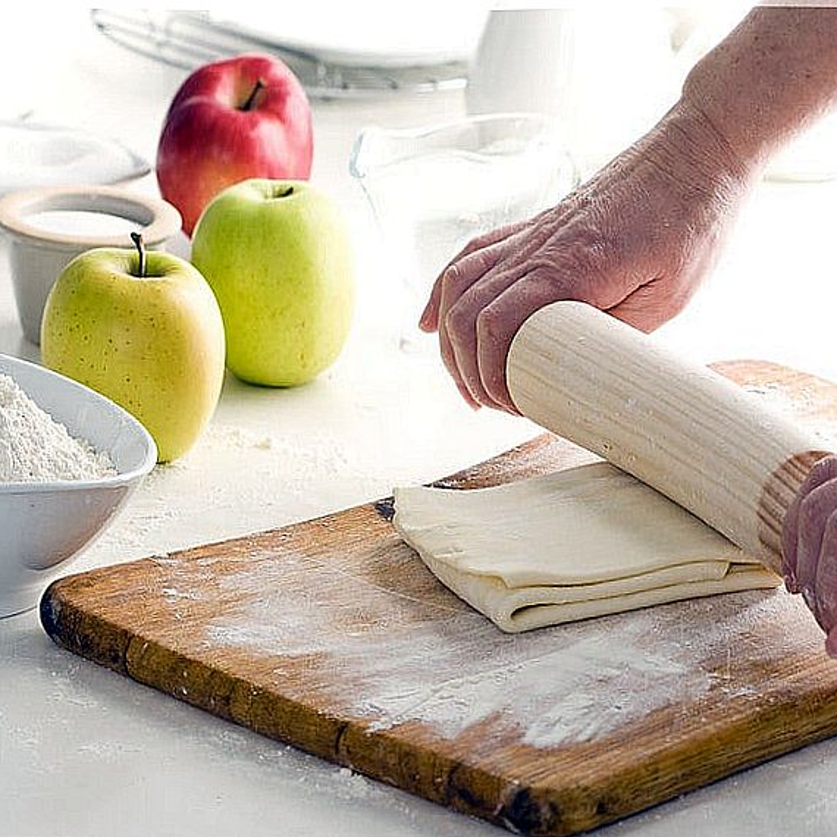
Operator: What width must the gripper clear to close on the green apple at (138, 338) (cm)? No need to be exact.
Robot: Approximately 7 centimeters.
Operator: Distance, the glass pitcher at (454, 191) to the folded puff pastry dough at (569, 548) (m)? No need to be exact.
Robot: Approximately 0.40 meters.
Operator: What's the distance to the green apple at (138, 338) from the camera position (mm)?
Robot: Approximately 1318 millimeters.
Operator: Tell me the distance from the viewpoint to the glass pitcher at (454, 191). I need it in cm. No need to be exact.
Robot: Approximately 155 centimeters.
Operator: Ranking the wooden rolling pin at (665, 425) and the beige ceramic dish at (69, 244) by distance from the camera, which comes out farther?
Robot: The beige ceramic dish.
